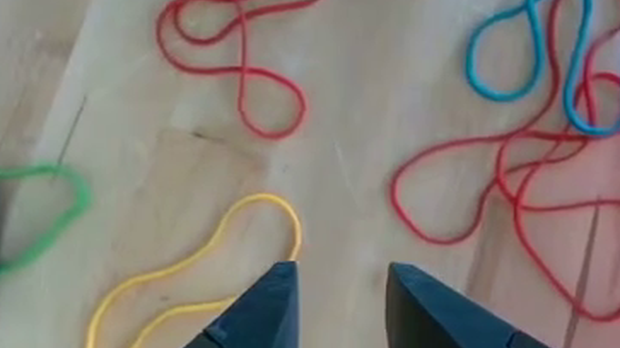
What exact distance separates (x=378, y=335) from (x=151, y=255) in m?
0.092

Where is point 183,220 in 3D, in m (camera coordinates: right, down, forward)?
(-0.049, 0.018, 0.214)

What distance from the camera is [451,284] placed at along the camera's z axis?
21.7cm

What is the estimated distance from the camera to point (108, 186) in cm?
21.4

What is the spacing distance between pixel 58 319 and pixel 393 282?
15.5 centimetres

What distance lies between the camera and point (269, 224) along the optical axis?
0.708ft

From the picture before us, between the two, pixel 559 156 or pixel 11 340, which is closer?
pixel 11 340

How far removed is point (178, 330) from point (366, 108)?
0.114 meters

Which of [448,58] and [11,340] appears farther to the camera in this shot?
[448,58]

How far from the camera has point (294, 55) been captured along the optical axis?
0.749 feet

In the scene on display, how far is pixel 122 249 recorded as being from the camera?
210mm

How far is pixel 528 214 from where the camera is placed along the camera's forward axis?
0.224 metres

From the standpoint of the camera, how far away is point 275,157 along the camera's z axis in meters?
0.221

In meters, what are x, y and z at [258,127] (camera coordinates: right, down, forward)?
(-0.020, -0.018, 0.222)

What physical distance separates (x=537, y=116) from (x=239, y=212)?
0.419ft

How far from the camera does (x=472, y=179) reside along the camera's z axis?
0.738 feet

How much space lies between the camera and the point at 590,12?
240 millimetres

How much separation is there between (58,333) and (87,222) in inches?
1.68

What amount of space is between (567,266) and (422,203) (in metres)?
0.064

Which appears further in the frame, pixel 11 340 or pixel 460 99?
pixel 460 99

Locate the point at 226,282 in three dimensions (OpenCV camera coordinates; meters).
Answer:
(-0.032, 0.042, 0.211)
